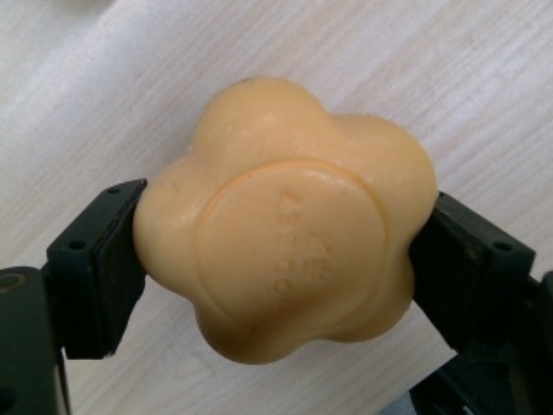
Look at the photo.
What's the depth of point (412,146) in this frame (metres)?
0.08 metres
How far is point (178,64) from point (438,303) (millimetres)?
107 millimetres
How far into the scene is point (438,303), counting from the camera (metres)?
0.09 metres
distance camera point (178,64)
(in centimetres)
13 centimetres
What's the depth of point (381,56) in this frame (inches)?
5 inches
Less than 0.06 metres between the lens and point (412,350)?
No
